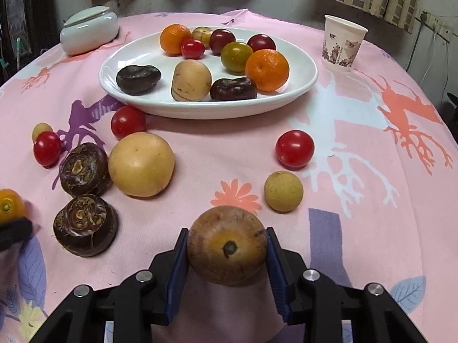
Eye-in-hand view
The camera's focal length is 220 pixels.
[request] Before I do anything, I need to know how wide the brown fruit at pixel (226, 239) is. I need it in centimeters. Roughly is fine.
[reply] 4 centimeters wide.
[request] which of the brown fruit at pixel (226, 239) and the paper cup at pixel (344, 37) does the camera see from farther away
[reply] The paper cup.
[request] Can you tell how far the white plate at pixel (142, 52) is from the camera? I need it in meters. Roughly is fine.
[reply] I'd say 0.26 meters.
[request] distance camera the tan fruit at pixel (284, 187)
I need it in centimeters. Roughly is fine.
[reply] Depth: 13 centimeters.
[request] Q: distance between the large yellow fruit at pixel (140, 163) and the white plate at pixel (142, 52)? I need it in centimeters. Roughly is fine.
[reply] Around 23 centimeters.
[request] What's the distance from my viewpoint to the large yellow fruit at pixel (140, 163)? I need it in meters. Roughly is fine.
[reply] Looks like 0.13 meters.
